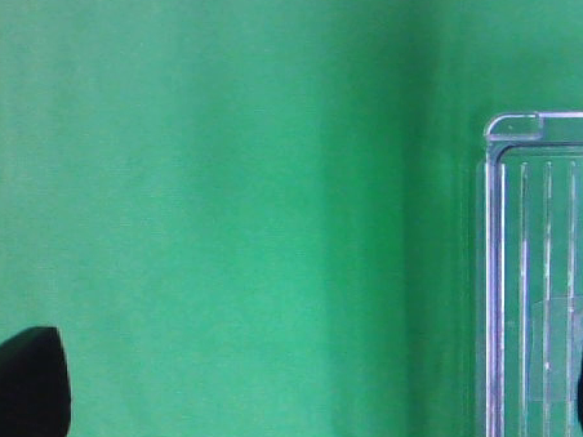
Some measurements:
please estimate depth for pixel (38, 321)
I need it in meters. Return JSON. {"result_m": 0.308}
Estimate the camera's range to pixel (356, 431). I need it in meters. Return JSON. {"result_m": 0.309}
Distance of pixel (93, 313) relative to pixel (414, 424)? I need it in meters. Return JSON. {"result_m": 0.161}
